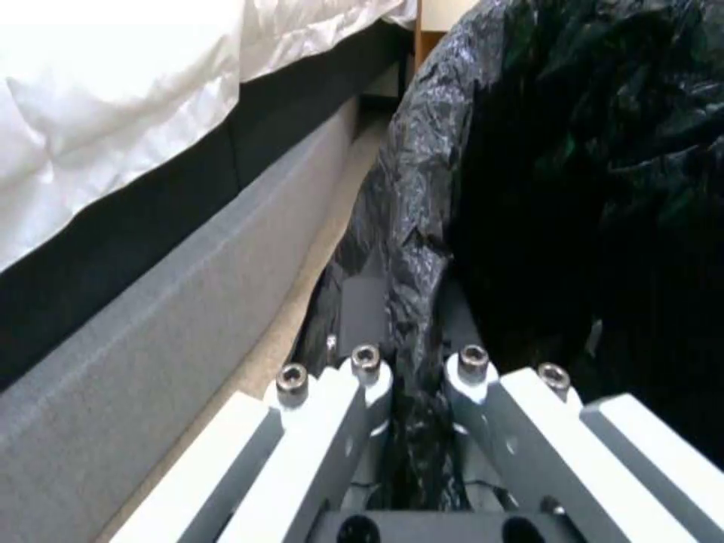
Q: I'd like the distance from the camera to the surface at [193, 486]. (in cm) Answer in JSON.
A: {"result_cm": 6.6}
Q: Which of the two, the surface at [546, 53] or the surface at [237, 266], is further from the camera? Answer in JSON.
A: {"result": "surface at [237, 266]"}
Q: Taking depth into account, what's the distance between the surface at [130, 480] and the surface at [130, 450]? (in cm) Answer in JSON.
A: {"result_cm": 3.1}
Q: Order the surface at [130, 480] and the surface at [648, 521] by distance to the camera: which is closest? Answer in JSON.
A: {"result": "surface at [648, 521]"}
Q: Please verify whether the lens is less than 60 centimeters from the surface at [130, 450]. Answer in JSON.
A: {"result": true}
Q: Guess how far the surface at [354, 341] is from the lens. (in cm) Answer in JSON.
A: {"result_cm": 10.3}
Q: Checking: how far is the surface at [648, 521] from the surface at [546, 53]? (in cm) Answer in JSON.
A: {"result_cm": 14.3}
